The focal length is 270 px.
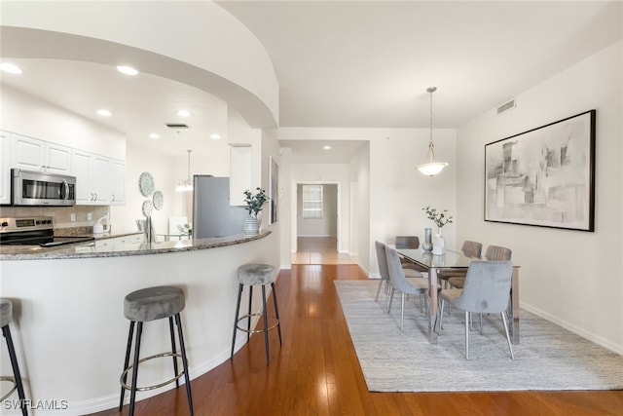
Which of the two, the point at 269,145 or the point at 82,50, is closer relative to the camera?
the point at 82,50

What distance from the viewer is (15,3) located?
1.41m

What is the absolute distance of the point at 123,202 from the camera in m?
4.57

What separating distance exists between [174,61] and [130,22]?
0.28m

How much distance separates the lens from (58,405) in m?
1.68

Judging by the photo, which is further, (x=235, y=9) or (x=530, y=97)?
(x=530, y=97)

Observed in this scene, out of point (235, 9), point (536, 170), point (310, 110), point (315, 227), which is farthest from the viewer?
point (315, 227)

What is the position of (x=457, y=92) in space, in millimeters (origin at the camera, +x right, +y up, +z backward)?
(1849, 1472, -3398)

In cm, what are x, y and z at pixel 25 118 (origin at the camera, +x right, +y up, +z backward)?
(-317, 99, -297)

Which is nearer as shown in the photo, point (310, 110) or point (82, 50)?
point (82, 50)

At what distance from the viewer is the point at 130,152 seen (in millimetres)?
5184

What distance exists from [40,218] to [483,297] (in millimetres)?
4985

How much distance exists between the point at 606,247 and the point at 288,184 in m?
4.62

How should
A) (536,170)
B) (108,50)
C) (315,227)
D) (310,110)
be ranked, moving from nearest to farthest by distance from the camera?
1. (108,50)
2. (536,170)
3. (310,110)
4. (315,227)

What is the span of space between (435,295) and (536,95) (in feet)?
9.09

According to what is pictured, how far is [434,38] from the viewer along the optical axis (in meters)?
2.30

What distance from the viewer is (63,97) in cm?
309

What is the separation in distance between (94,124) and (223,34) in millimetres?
3276

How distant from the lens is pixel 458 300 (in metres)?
2.39

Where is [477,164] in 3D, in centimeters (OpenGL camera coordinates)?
(272, 72, -438)

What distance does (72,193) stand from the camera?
11.5ft

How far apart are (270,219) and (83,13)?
2749mm

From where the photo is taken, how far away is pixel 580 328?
107 inches
